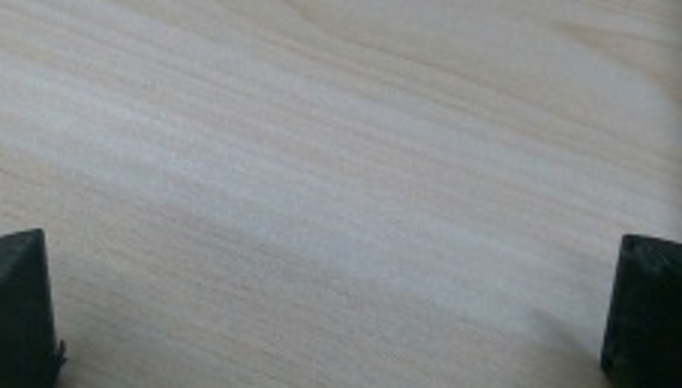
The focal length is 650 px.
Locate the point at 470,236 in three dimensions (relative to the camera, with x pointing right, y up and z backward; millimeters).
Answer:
(22, -7, -116)

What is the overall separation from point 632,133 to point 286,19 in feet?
0.24

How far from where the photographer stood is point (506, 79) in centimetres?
13.5

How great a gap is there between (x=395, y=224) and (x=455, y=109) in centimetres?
2.9

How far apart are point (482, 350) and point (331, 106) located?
53 mm

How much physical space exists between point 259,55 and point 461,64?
0.134ft

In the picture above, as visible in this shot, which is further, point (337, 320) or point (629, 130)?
point (629, 130)

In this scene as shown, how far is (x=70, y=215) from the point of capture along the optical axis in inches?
4.32

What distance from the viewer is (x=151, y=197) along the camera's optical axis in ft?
0.37

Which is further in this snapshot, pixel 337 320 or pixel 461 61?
pixel 461 61

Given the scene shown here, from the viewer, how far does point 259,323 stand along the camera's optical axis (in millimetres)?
103

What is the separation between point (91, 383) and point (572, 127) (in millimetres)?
98

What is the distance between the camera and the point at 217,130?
0.12 meters

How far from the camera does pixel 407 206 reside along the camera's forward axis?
0.12 meters

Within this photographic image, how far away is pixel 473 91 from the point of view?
0.13m

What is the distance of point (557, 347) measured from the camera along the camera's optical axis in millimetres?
107

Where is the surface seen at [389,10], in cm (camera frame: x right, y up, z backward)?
(1.0, 3.9, -14.3)

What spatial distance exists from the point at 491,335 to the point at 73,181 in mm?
76

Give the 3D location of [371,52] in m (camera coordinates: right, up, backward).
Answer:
(0.006, 0.029, -0.136)

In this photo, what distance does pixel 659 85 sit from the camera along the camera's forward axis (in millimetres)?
138
